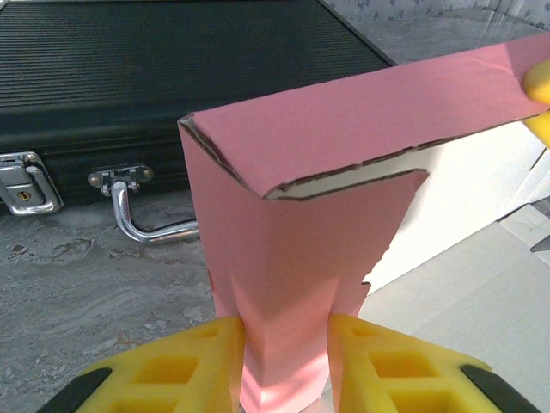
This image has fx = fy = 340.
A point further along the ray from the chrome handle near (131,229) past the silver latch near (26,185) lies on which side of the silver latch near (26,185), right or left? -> left
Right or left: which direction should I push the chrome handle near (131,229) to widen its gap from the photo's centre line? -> left
